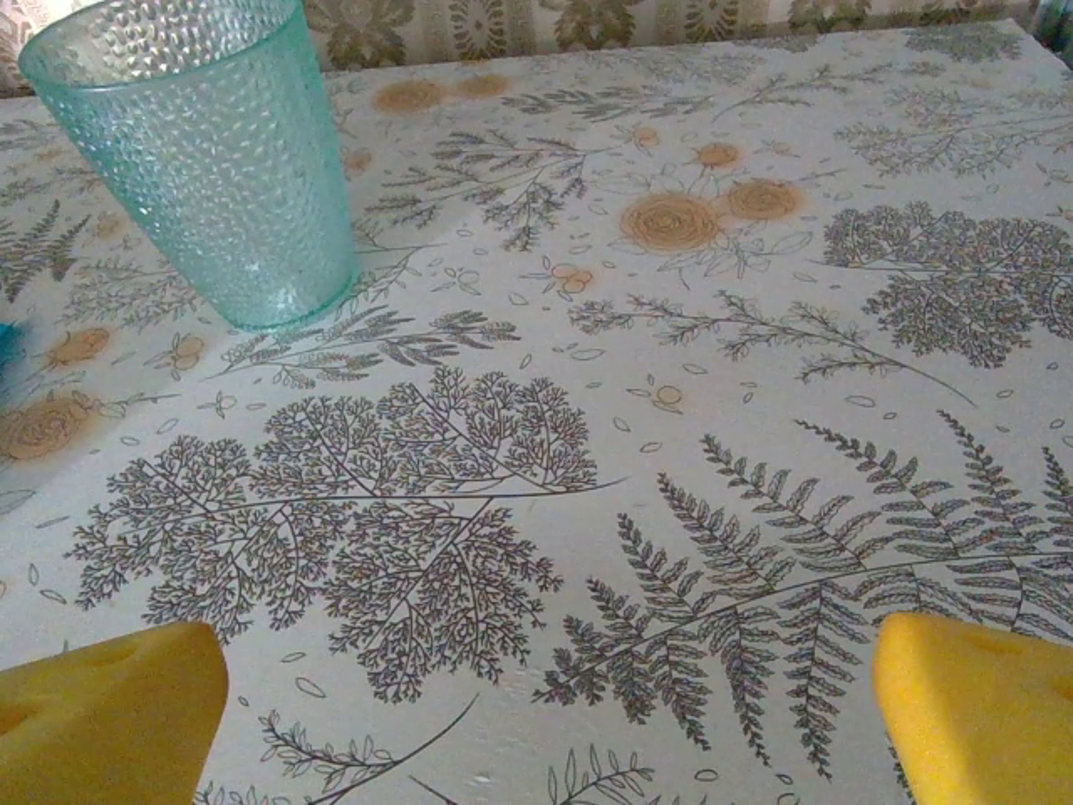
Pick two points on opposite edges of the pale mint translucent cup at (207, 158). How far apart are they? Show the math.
Actual size ~ 6.8 cm
Edges: (110, 187), (334, 122)
Size in the image = sqrt((334 - 110)**2 + (187 - 122)**2) = 233 px
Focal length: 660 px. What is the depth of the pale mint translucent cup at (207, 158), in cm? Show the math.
Depth = focal length * actual size / size in the image = 660 * 6.8 / 233 = 19.3 cm
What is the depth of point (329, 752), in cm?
15.0
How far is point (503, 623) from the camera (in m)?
0.167
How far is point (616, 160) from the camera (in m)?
0.304
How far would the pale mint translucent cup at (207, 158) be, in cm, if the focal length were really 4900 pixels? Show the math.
Depth = focal length * actual size / size in the image = 4900 * 6.8 / 233 = 143.0 cm
